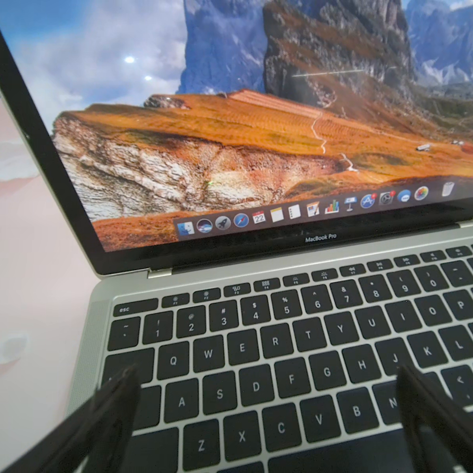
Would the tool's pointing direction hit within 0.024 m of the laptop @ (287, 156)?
No
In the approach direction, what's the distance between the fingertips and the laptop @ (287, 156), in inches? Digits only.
3.5
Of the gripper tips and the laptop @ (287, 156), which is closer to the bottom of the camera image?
The gripper tips
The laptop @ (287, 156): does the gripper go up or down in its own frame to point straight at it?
up
